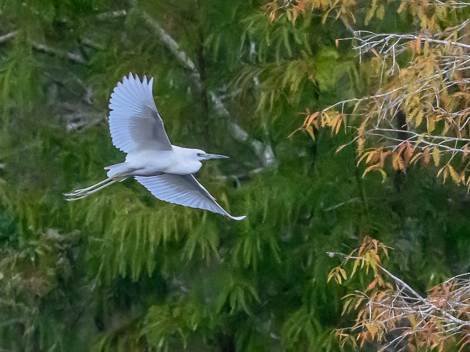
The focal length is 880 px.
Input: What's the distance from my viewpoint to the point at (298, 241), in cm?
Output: I'd estimate 382.1 cm.
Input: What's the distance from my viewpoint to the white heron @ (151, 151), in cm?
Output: I'd estimate 311.5 cm.
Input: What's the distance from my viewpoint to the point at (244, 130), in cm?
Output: I'd estimate 376.3 cm.
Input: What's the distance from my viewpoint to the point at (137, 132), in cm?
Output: I'd estimate 307.6 cm.
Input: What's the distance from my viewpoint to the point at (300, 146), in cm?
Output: I'd estimate 372.7 cm.
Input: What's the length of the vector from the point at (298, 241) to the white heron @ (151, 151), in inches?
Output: About 38.6 in apart.
